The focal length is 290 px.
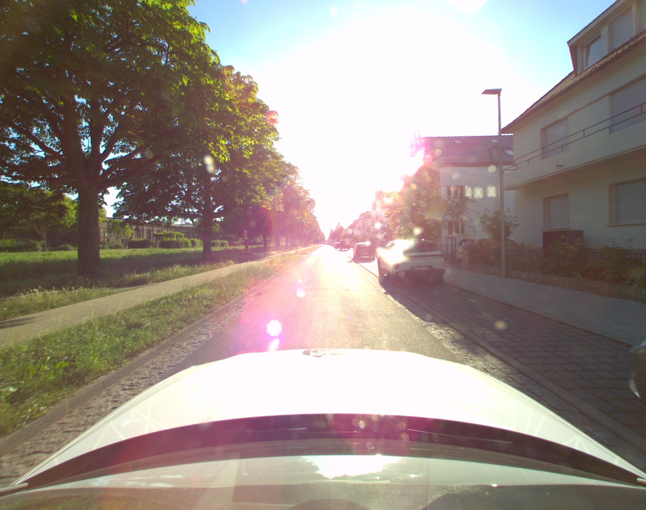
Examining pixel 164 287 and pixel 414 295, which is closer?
pixel 414 295

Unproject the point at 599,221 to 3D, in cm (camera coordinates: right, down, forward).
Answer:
(977, -117, 1013)

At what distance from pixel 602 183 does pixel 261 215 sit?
30.1 meters

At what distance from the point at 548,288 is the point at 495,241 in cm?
547

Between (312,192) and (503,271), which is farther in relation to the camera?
(312,192)

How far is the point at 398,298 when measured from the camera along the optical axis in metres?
8.36

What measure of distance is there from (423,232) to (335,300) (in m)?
19.1

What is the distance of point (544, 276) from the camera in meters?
9.13

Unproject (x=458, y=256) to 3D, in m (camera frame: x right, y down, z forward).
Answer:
(8.18, 0.07, 17.43)

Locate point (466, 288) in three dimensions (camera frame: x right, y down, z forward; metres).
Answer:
(4.46, 1.01, 9.02)

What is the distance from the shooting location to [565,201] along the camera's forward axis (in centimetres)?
1168

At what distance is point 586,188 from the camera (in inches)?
415

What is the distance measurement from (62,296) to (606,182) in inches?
659

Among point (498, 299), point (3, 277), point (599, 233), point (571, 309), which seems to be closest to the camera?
point (571, 309)

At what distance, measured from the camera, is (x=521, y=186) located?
1317 centimetres

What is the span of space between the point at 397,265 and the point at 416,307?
3.26m

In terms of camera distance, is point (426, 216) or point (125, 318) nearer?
point (125, 318)

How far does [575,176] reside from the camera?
1094 centimetres

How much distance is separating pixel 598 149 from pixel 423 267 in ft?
21.8

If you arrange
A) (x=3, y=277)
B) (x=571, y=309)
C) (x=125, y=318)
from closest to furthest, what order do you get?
1. (x=125, y=318)
2. (x=571, y=309)
3. (x=3, y=277)

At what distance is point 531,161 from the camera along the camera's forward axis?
1324 cm

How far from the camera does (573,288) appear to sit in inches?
315

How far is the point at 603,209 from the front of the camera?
32.7 feet
